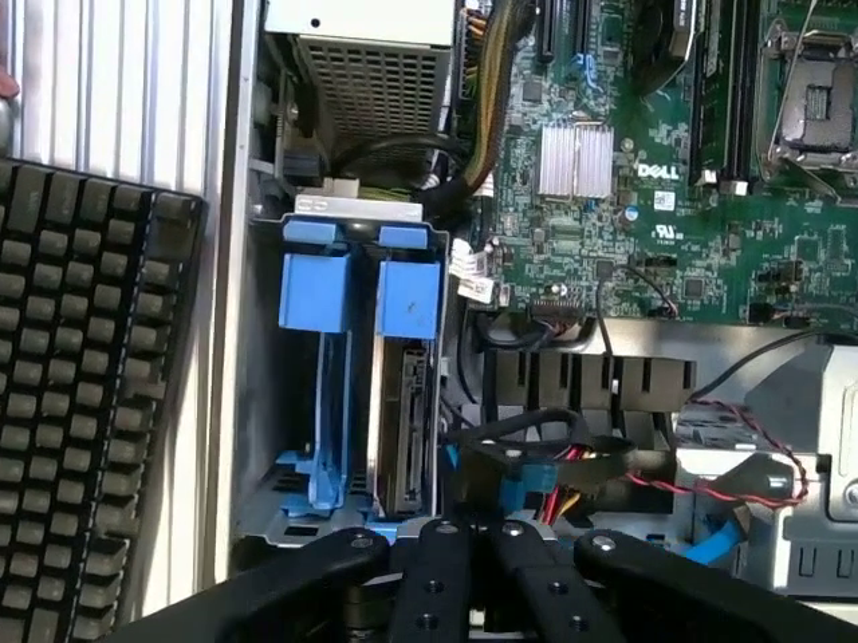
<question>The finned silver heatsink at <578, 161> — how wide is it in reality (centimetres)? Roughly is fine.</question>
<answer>around 4 cm</answer>
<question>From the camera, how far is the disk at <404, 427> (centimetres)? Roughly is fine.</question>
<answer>around 19 cm</answer>
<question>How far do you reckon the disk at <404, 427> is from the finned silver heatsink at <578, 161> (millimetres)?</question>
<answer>around 211 mm</answer>
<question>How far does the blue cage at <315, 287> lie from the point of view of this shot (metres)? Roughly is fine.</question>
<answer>around 0.18 m</answer>
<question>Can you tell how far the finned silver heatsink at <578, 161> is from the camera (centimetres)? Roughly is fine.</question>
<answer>around 32 cm</answer>
